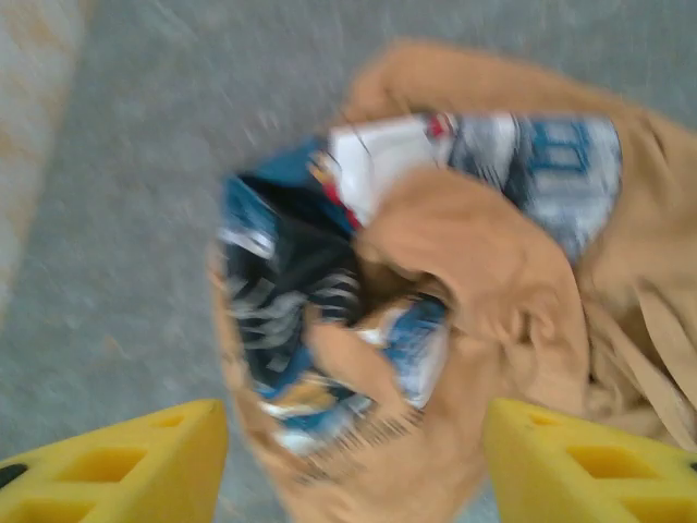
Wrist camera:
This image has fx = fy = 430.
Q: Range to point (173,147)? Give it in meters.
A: 0.391 meters
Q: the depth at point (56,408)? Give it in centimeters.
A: 38.6 centimeters
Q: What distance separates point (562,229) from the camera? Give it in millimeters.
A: 231 millimeters
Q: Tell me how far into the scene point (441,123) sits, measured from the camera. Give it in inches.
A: 8.9 inches
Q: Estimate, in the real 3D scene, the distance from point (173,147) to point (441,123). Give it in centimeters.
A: 27.1 centimeters
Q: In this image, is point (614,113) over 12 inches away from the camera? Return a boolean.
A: False
